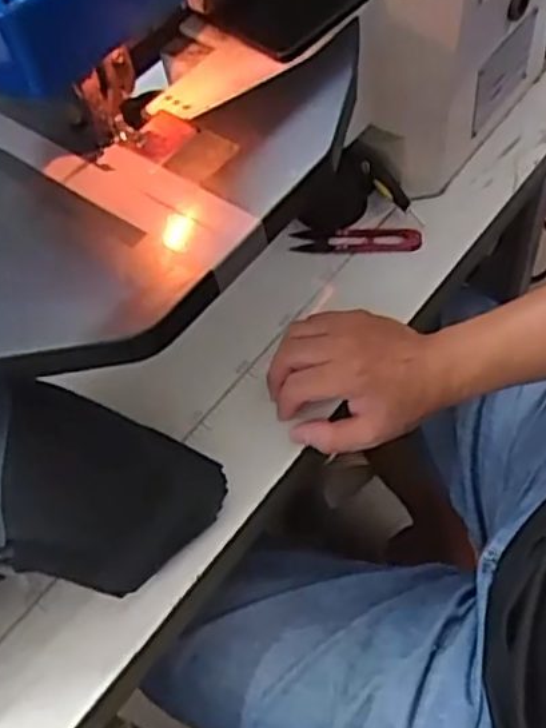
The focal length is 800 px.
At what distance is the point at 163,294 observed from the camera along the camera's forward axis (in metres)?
0.39

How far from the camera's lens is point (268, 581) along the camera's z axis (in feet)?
1.96

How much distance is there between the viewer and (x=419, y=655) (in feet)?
1.73

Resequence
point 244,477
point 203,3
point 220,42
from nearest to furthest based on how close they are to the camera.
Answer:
point 203,3
point 220,42
point 244,477

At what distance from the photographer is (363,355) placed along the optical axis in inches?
20.21

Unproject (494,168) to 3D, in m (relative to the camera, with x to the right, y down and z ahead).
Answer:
(0.184, -0.162, 0.641)

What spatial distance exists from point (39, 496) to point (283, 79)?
0.27 metres

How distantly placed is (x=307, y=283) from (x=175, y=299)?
22.9 centimetres

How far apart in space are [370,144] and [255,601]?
343mm

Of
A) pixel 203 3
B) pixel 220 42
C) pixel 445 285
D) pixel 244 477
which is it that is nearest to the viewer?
pixel 203 3

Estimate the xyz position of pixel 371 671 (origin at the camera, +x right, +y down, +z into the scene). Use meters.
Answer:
(0.067, 0.203, 0.533)

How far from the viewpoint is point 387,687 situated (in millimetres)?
522

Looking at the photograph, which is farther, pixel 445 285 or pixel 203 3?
pixel 445 285

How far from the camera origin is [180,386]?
567 millimetres

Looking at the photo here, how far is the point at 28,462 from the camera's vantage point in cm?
44.1

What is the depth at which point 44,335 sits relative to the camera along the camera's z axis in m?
0.39

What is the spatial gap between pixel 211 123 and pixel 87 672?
32.5 centimetres

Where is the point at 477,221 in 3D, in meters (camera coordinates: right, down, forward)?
(0.161, -0.113, 0.612)

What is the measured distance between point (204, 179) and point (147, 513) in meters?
0.20

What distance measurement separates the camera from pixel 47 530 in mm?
433

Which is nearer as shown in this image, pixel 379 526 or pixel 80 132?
pixel 80 132

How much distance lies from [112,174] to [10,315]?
3.78 inches

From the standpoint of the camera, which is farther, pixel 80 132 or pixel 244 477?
pixel 244 477
